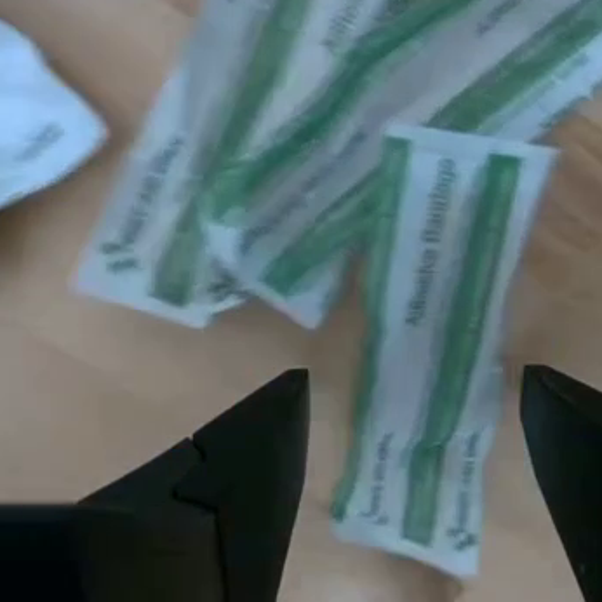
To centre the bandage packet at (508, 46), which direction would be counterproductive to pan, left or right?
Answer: left
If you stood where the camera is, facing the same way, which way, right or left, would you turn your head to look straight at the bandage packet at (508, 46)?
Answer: right
